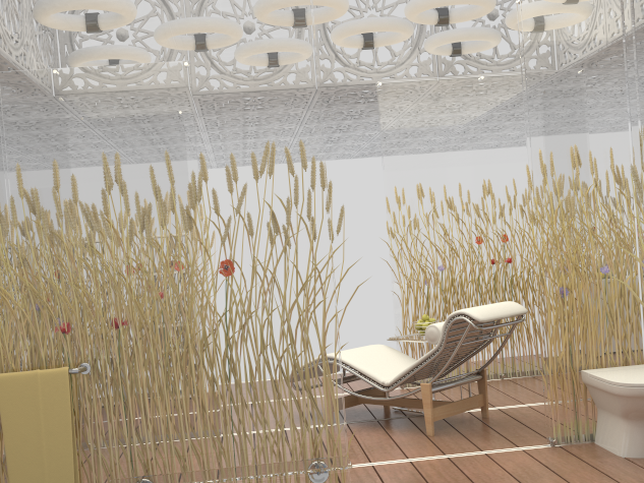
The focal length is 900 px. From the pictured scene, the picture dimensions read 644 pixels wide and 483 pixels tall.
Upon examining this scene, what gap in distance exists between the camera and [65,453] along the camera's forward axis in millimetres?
3624

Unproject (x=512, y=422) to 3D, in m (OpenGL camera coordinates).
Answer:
(1.26, -1.20, -5.94)

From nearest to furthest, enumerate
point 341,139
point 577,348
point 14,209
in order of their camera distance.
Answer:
point 14,209
point 577,348
point 341,139

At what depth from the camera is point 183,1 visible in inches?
149

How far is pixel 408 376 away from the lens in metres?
5.85

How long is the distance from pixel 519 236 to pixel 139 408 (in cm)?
474

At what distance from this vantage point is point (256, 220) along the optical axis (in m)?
3.79

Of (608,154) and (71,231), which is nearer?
(71,231)

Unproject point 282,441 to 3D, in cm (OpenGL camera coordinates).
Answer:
(-17, -85, -379)

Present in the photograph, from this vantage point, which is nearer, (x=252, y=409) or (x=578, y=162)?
(x=252, y=409)

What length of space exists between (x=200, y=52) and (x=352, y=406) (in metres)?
3.46

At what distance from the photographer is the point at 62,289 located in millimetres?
3714

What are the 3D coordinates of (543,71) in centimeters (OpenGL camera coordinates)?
(127, 97, -519)

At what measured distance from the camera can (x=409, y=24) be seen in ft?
25.1

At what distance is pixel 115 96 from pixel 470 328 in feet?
9.84

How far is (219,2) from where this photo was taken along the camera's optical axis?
3.79 m

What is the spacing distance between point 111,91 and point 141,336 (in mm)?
1016

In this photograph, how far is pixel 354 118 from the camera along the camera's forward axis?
1122 centimetres

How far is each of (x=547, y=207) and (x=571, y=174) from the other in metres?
0.24

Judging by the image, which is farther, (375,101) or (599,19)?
(375,101)

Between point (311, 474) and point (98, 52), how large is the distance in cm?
196

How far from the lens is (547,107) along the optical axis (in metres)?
5.19

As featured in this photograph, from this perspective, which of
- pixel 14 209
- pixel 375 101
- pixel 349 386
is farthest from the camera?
pixel 375 101
